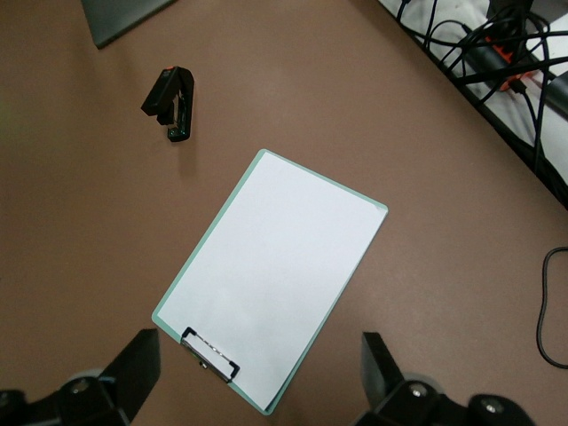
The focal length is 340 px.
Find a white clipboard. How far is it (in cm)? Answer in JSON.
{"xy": [276, 280], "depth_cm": 47.0}
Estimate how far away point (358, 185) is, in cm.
48.5
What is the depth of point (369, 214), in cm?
46.6
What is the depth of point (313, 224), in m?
0.48
